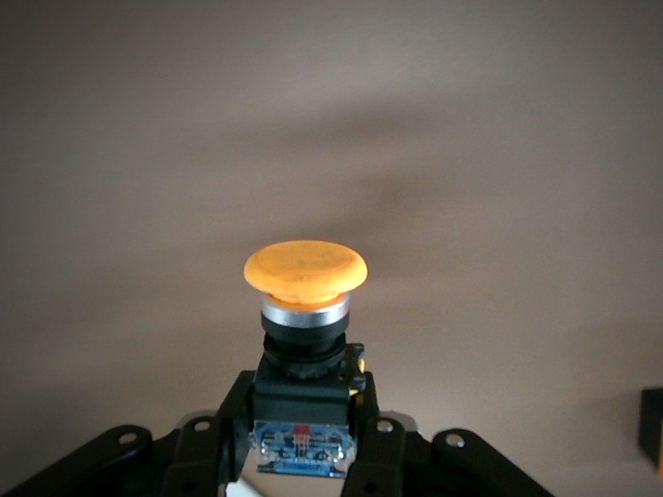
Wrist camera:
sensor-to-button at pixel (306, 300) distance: 128 mm
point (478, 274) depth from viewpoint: 346 mm
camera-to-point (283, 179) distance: 330 mm
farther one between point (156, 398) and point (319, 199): Point (156, 398)
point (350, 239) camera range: 344 mm
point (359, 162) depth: 319 mm
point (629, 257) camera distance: 329 mm
